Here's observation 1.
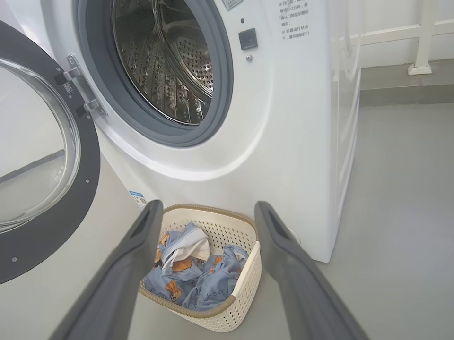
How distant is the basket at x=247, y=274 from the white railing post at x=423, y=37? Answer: 110.6 cm
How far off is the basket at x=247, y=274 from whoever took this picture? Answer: 38.7 cm
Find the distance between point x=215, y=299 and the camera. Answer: 42.7 cm
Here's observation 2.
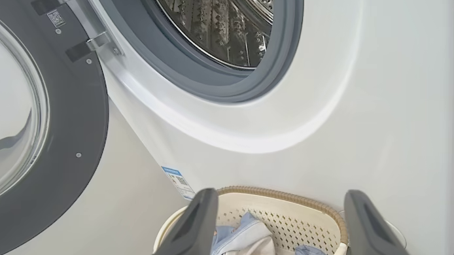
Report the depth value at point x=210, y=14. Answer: 72.4 cm
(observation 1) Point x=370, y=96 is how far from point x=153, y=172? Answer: 92.6 cm
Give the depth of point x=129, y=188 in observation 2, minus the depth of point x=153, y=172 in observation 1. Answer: 43.3 cm
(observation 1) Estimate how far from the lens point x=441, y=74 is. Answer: 93.8 cm
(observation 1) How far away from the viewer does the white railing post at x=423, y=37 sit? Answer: 93.7 cm
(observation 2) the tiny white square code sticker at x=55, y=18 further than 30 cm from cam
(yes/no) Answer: yes
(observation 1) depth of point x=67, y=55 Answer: 48.4 cm
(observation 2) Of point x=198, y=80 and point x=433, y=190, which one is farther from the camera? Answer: point x=198, y=80
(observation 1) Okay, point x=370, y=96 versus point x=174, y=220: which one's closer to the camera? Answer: point x=174, y=220
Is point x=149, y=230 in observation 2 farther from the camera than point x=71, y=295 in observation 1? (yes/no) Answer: yes
